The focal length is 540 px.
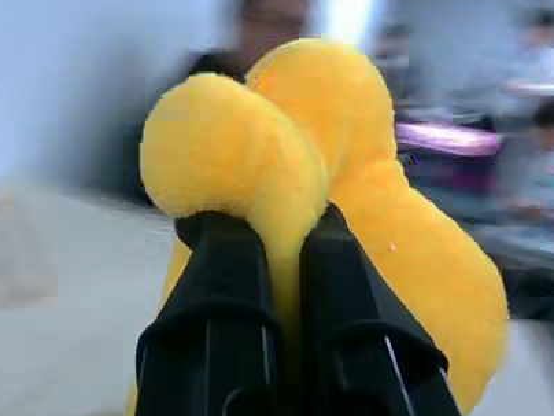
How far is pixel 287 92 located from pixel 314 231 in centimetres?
4.1

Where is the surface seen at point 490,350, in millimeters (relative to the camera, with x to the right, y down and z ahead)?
(44, 29, 115)

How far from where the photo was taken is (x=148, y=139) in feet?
0.306

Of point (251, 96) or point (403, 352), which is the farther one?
point (251, 96)

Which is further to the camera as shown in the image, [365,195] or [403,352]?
[365,195]

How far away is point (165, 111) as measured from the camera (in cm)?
9.1

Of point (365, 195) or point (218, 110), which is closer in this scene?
point (218, 110)

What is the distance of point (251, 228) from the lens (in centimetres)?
8.2

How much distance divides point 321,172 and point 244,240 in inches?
0.91

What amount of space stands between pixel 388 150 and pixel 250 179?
0.054 meters

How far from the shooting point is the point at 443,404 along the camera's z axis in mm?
62

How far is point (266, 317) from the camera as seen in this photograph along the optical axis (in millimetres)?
64

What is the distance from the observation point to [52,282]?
509mm

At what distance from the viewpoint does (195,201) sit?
0.283ft

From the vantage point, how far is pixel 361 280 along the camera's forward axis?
2.73 inches

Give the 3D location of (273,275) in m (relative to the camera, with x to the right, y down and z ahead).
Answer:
(-0.001, 0.010, 0.078)

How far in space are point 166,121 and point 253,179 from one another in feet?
0.062

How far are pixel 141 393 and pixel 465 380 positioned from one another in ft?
0.246

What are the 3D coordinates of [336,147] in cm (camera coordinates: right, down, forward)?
(1.2, -1.3, 11.5)

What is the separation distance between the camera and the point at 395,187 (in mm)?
122

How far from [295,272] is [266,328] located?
0.60 inches
